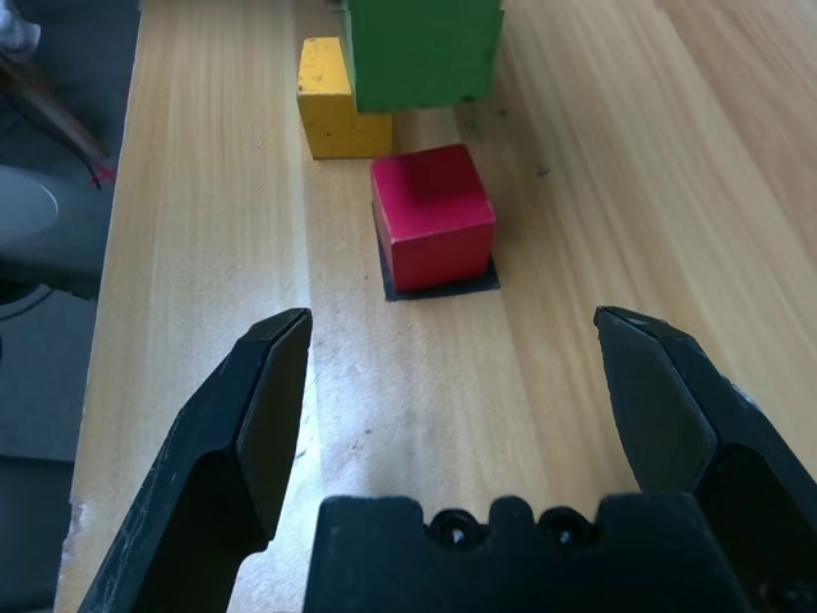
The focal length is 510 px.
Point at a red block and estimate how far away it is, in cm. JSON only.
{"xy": [435, 217], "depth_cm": 18.1}
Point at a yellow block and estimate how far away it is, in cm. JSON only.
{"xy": [338, 130], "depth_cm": 22.9}
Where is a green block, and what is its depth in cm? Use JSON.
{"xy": [418, 54], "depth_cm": 12.7}
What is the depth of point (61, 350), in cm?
104.5
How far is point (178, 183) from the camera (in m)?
0.237
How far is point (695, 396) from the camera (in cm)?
8.4
